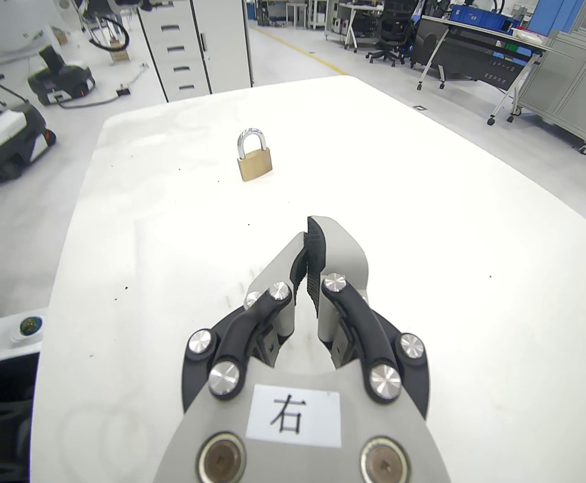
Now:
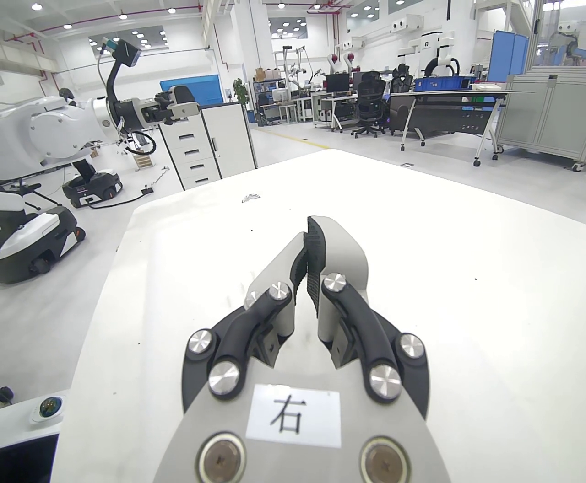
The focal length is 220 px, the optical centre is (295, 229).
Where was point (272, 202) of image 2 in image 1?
[273, 137]
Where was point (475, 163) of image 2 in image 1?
[489, 122]
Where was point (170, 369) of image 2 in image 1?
[152, 333]
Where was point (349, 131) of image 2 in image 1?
[364, 53]
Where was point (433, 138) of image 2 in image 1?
[454, 82]
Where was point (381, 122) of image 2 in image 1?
[403, 49]
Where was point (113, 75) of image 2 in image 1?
out of view
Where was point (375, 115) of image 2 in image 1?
[398, 38]
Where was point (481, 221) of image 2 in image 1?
[503, 206]
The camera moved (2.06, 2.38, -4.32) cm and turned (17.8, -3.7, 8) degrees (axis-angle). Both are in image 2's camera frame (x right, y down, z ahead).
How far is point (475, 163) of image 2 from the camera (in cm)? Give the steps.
In image 1: (489, 122)
Lens distortion: too large to triangulate
Depth ≈ 221.1 cm
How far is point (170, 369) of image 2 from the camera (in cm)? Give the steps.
In image 1: (152, 333)
Lens distortion: too large to triangulate
Depth ≈ 18.3 cm
